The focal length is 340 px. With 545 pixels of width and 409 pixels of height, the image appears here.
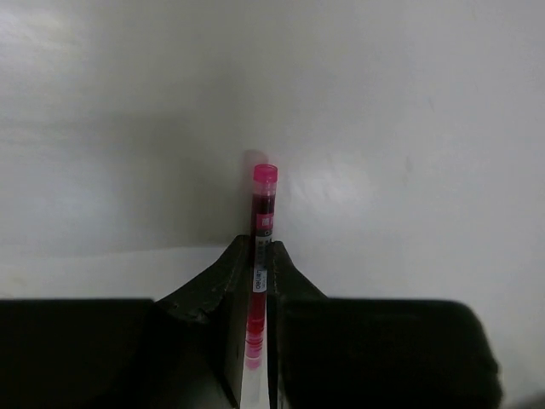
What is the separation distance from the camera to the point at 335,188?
0.505ft

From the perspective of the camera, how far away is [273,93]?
0.12 meters

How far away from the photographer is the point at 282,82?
122 mm

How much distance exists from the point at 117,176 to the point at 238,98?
0.05 meters

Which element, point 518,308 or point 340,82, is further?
point 518,308

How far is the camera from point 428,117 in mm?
149

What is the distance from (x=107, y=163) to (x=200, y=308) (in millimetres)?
73

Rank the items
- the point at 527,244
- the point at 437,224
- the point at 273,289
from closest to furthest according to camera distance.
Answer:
the point at 273,289 < the point at 437,224 < the point at 527,244

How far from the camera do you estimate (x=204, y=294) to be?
0.08 m

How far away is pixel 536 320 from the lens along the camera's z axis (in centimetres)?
29.8

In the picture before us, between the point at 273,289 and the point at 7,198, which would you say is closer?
the point at 273,289

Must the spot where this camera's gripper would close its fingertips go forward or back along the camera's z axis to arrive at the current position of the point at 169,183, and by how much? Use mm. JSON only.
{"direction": "back", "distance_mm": 21}

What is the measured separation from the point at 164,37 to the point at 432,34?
0.332ft

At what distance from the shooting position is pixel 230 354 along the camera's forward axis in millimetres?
70

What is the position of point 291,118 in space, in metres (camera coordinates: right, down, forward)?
(0.007, -0.035, 0.130)

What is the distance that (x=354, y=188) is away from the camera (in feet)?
0.52

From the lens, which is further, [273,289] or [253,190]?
[253,190]

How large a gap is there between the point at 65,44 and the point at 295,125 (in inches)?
3.15

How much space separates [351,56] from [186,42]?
0.06 m

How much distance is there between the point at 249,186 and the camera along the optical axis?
140 mm

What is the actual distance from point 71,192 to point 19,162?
0.058 ft

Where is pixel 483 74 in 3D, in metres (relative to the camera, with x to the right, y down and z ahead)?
(0.093, -0.059, 0.147)

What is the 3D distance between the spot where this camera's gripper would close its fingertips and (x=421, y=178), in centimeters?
8.9

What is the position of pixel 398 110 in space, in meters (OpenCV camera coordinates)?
(0.054, -0.042, 0.143)

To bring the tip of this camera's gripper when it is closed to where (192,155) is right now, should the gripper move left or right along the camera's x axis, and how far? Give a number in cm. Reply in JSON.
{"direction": "left", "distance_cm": 2.4}

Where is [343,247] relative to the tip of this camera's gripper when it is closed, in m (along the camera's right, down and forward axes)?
(0.043, 0.004, 0.026)

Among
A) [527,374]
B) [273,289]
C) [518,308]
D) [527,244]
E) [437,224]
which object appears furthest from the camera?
[527,374]
